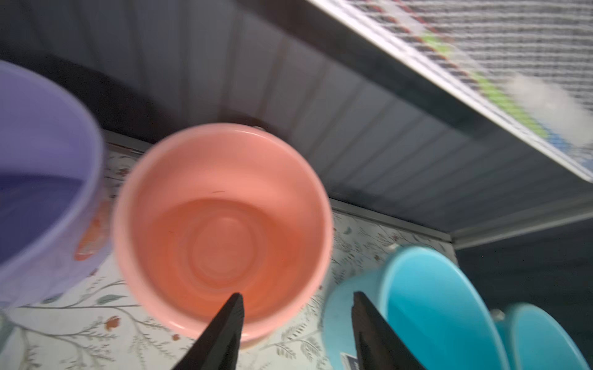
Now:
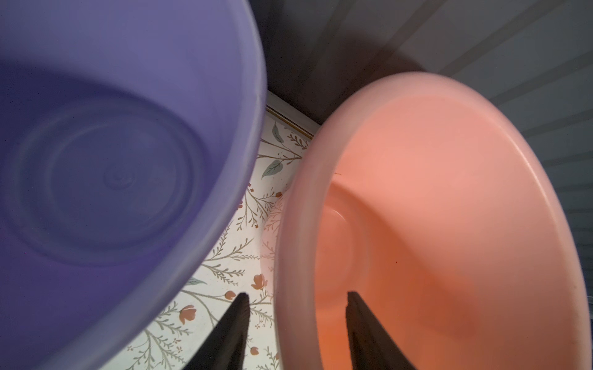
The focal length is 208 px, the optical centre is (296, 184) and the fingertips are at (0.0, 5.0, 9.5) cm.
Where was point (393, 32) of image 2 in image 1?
[217, 99]
